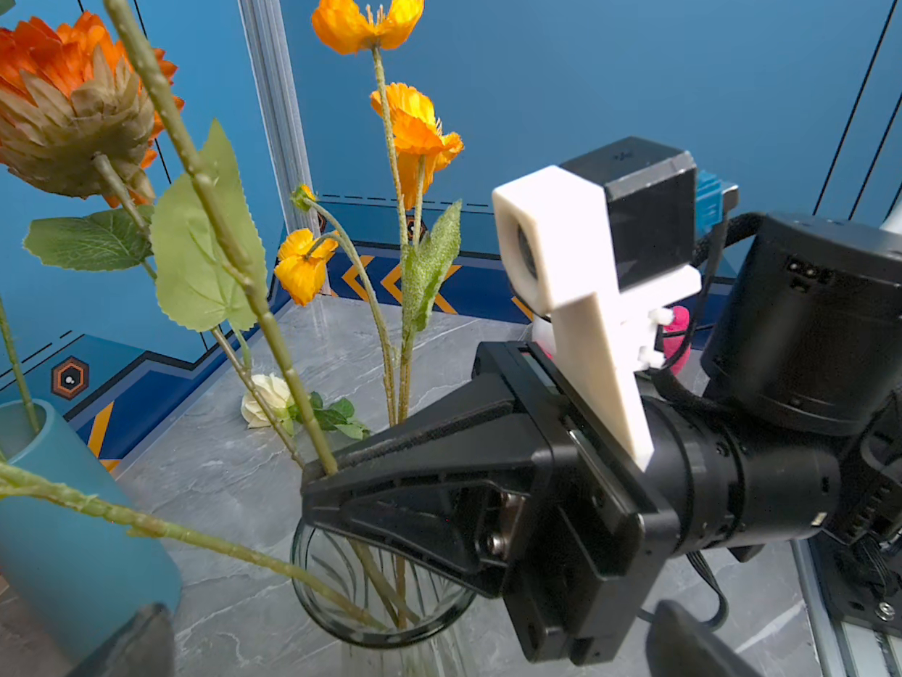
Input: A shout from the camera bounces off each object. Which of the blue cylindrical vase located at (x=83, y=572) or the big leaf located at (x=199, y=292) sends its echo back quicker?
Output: the big leaf
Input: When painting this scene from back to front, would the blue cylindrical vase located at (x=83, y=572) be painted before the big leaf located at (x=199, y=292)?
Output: yes
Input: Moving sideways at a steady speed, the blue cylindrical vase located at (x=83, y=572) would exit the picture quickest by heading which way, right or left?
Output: left
